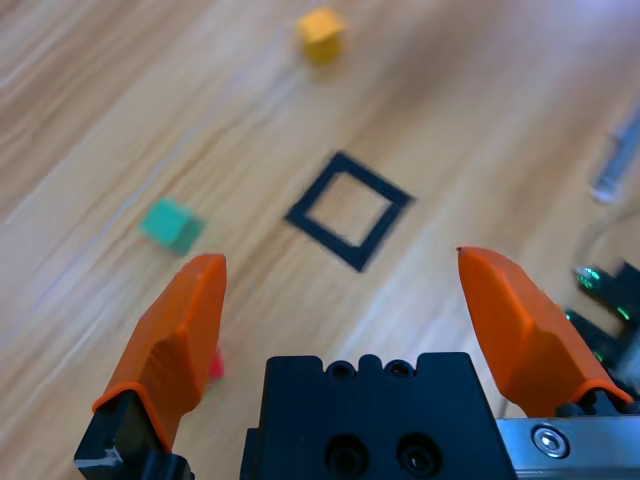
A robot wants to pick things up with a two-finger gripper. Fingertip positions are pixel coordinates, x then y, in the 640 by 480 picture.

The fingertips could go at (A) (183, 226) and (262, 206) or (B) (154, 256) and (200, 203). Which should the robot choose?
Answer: B

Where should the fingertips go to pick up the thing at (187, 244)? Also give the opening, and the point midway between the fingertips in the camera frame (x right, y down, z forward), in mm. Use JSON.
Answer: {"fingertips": [[139, 242], [217, 217]], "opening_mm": 86, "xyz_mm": [-148, -14, 414]}

